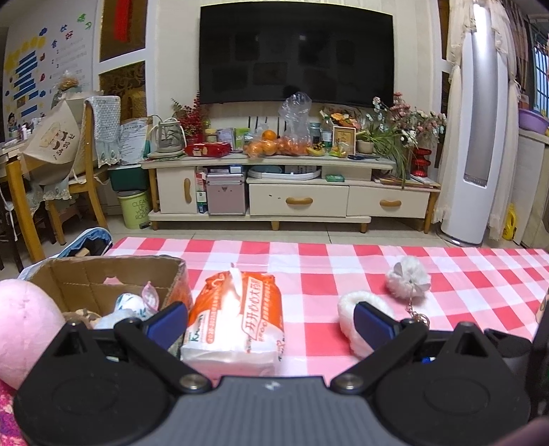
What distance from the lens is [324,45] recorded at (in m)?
1.22

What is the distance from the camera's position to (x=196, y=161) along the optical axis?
126.1 cm

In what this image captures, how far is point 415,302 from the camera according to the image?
1.061 ft

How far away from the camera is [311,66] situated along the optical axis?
1279 mm

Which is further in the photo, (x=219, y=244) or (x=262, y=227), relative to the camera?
(x=262, y=227)

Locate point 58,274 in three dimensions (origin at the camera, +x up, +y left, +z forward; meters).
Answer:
(-0.059, 0.272, 0.244)

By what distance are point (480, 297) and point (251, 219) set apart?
1159 millimetres

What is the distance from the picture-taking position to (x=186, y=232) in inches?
55.37

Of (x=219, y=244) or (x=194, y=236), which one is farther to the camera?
(x=194, y=236)

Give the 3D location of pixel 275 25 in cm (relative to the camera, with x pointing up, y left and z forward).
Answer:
(111.5, -0.6, 117.7)

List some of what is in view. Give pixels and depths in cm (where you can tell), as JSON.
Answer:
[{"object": "white pompom keychain", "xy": [408, 281], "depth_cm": 31.0}, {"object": "tall white fan", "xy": [474, 136], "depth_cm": 107.9}, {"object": "pink plush", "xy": [18, 319]}, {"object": "white fluffy roll", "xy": [350, 313]}, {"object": "orange-and-white tissue pack", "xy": [234, 319], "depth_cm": 21.1}, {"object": "cluttered TV cabinet", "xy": [291, 192], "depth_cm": 131.5}]

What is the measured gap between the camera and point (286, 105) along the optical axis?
121.0 cm

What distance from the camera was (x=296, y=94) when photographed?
4.128 ft

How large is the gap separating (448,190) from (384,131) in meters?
0.50

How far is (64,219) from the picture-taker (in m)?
1.40

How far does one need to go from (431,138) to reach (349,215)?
2.476 ft

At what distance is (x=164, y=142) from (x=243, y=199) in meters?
0.58
